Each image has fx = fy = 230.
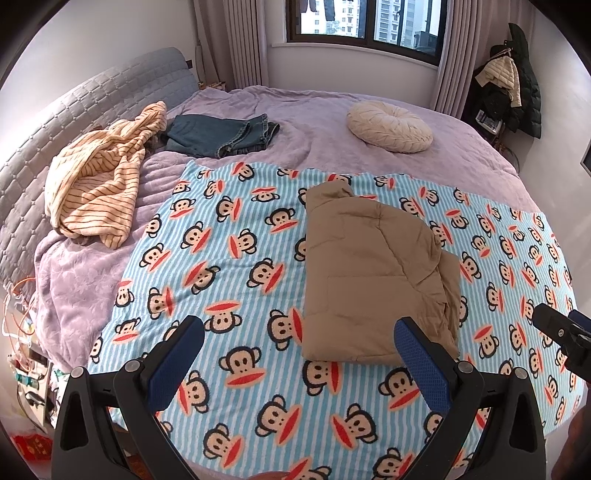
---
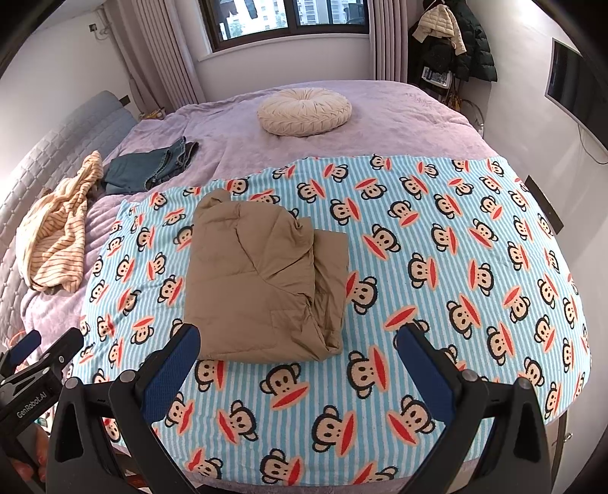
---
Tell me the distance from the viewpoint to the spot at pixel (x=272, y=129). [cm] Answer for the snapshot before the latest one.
84.0 centimeters
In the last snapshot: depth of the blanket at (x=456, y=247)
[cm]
45.4 centimeters
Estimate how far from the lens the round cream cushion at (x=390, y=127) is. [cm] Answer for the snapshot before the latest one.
70.6 centimeters
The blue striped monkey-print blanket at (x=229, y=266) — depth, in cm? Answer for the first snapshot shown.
49.1 centimeters
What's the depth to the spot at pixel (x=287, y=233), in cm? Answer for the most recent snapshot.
40.2 centimeters
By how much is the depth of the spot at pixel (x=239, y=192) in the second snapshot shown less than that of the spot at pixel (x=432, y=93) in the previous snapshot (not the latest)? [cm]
68.7 centimeters
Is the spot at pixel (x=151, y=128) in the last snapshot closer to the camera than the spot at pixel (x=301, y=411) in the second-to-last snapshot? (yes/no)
no
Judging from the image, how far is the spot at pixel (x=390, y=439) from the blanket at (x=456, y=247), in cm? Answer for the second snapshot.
42.8 centimeters
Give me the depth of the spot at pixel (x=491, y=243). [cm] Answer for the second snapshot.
42.7 centimeters
